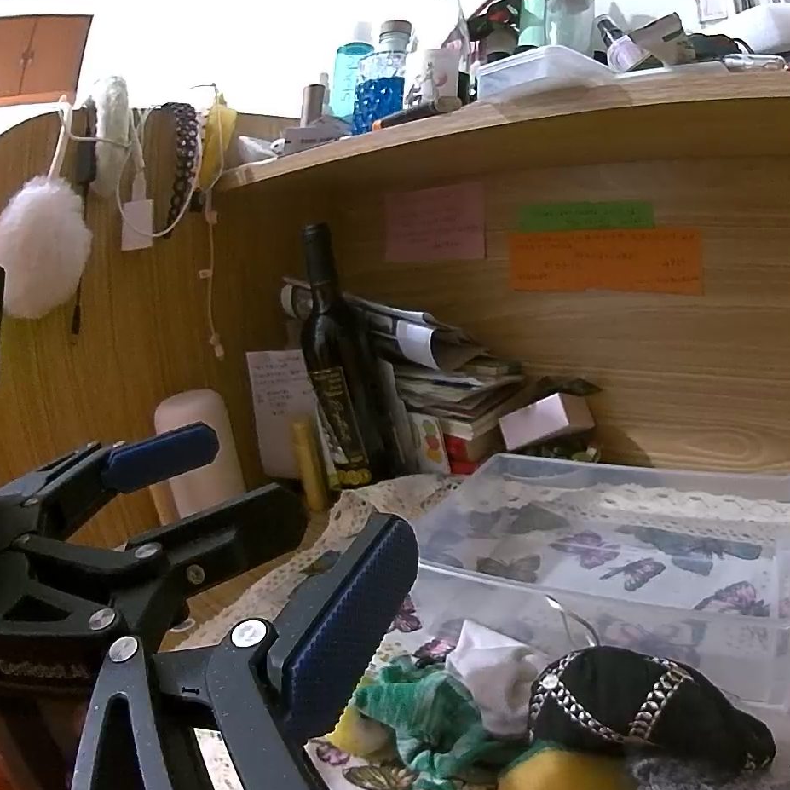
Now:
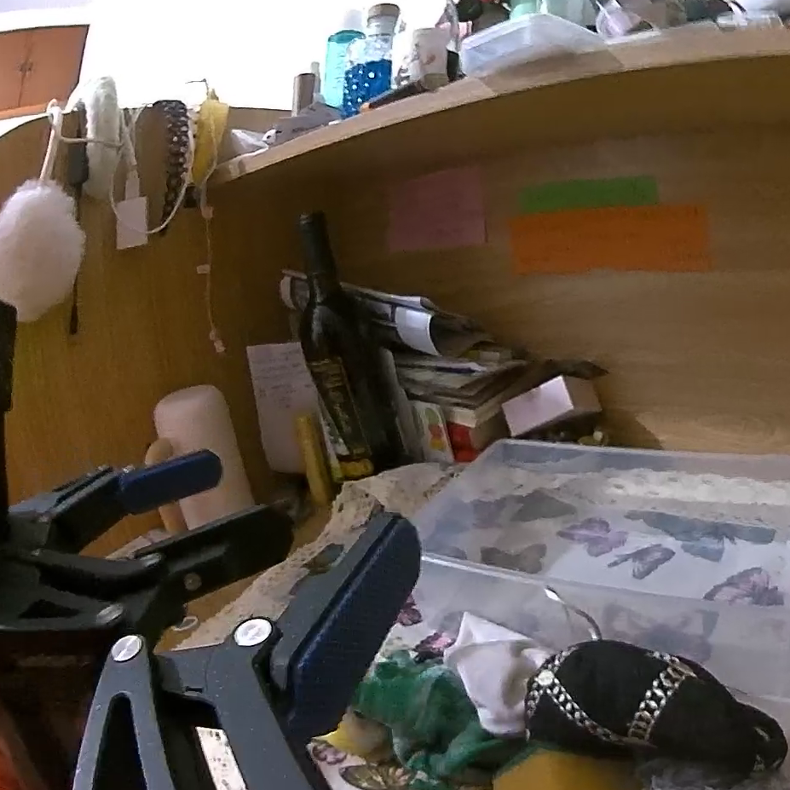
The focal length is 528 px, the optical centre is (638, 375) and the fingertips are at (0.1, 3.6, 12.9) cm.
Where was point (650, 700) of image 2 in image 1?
[651, 701]
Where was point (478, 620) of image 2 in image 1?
[477, 627]
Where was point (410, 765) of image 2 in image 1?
[413, 766]
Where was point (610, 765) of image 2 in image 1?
[610, 764]
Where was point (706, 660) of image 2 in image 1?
[699, 667]
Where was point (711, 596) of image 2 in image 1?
[700, 608]
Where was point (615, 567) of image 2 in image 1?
[608, 579]
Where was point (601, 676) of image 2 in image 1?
[603, 679]
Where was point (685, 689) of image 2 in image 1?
[683, 691]
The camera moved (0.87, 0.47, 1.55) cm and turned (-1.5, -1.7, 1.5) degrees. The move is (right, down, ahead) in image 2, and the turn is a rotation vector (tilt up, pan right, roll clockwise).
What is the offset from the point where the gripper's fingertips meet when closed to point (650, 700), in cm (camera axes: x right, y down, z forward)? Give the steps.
Match in image 1: (651, 701)
Lens distortion: large, but it mostly cancels out here
With the camera's turn undone = (651, 701) rotated by (1.5, 1.7, -1.5) degrees = (675, 682)
Shift in x = 675 - 650 = 25 px
Pixels from centre = 675 - 638 = 37 px
Depth = (focal length × move right - pixels from centre × move ahead) / shift = (528 × 0.87 - 37 × 1.55) / 25 = (459.36 - 57.35) / 25 = 402.01 / 25 = 16.1 cm
Right of the camera ≈ 0.4 cm
Down from the camera ≈ 11.5 cm
From the fingertips = (right, down, depth) - fingertips = (0.4, 11.5, 16.1) - (0.1, 3.6, 12.9) = (0.3, 7.9, 3.2) cm
Would closing now pinch that exact spot? no
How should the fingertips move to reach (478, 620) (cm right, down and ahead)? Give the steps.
Match in image 1: (477, 627)
Lens distortion: large, but it mostly cancels out here
With the camera's turn undone = (477, 627) rotated by (1.5, 1.7, -1.5) degrees = (502, 612)
Shift in x = 502 - 478 = 24 px
Pixels from centre = 502 - 638 = -136 px
Depth = (focal length × move right - pixels from centre × move ahead) / shift = (528 × 0.87 - (-136) × 1.55) / 24 = (459.36 - (-210.8)) / 24 = 670.16 / 24 = 27.9 cm
Right of the camera ≈ -9.5 cm
Down from the camera ≈ 14.6 cm
From the fingertips = (right, down, depth) - fingertips = (-9.5, 14.6, 27.9) - (0.1, 3.6, 12.9) = (-9.6, 11.0, 15.0) cm
Would closing now pinch that exact spot? no
